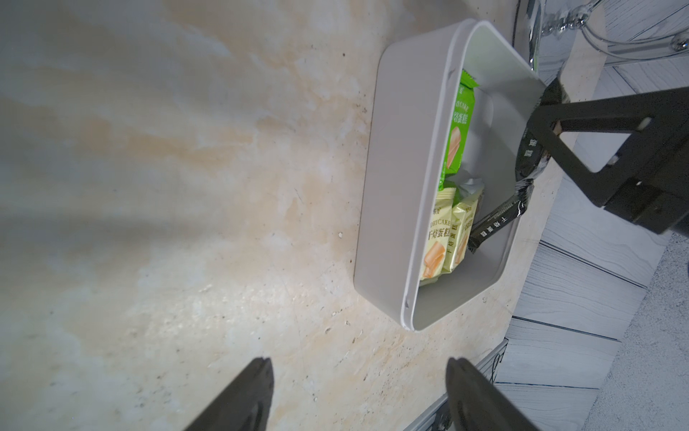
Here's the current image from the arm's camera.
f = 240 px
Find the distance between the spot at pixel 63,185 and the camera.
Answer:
3.4 inches
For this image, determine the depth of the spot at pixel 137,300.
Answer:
4.3 inches
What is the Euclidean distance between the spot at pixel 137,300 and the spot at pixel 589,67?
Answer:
29.8 inches
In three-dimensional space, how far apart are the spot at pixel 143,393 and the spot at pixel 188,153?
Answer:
4.5 inches
